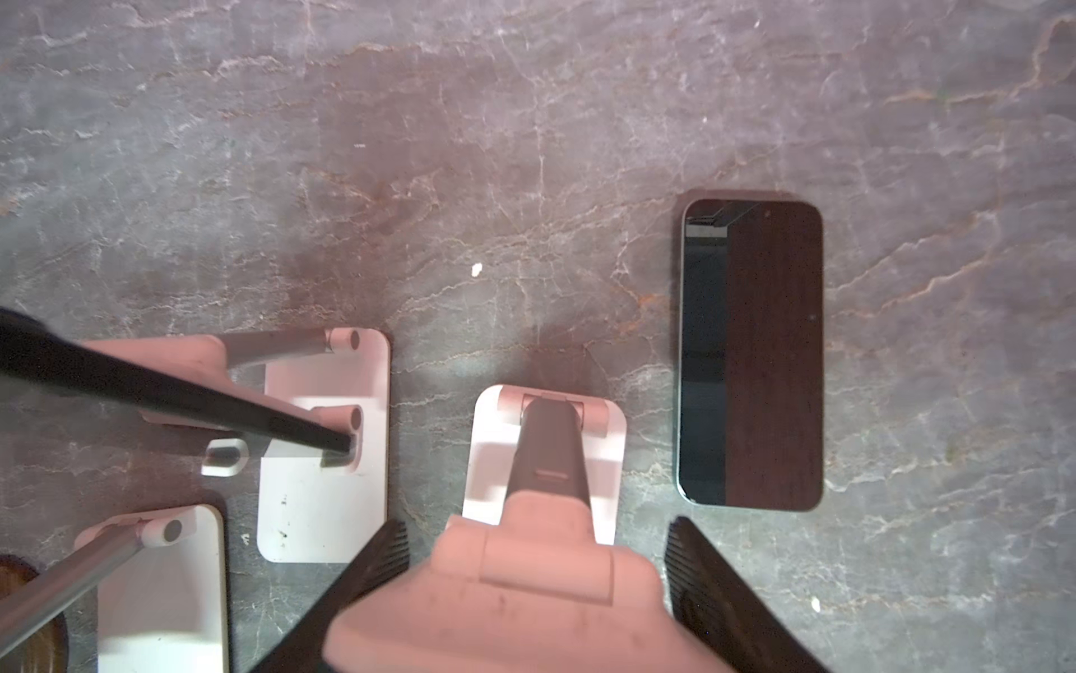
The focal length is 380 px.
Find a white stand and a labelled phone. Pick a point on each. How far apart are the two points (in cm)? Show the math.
White stand: at (323, 498), depth ≈ 19.3 cm
Labelled phone: at (748, 372), depth ≈ 19.0 cm
Gap in the image plane ≈ 22.4 cm
Depth gap = 19.3 - 19.0 = 0.3 cm
Straight-line distance = √(gap in the image plane² + depth gap²) = √(22.4² + 0.3²) = 22.4 cm
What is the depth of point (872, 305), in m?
0.198
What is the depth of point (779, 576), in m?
0.187
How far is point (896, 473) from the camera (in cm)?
18.9
